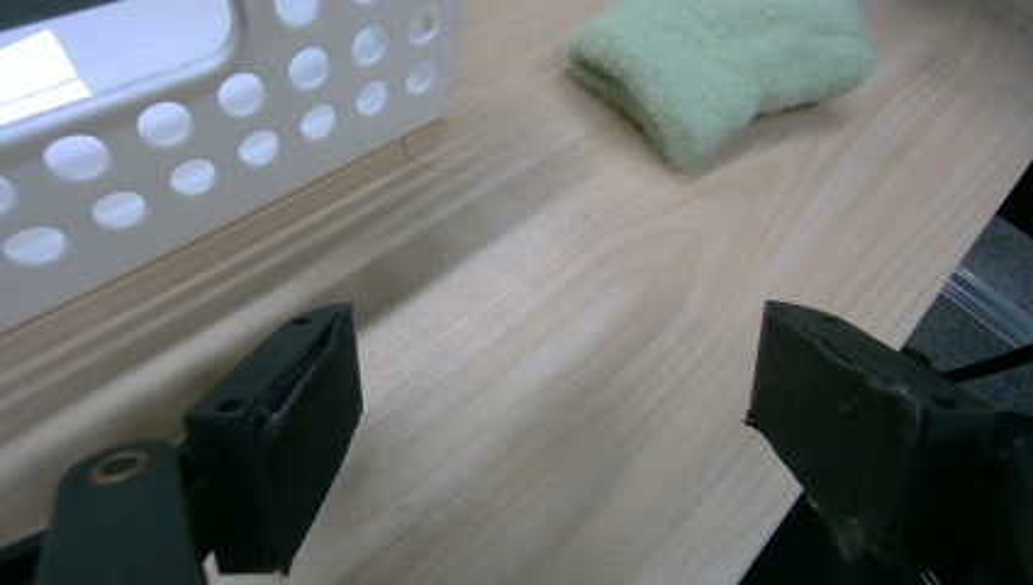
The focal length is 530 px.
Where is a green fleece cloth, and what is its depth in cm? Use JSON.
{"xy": [698, 64], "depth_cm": 16.6}
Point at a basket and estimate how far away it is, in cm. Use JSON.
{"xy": [137, 166], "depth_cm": 9.9}
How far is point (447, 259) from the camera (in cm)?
13.8
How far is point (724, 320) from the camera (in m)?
0.144
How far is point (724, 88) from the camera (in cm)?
16.4
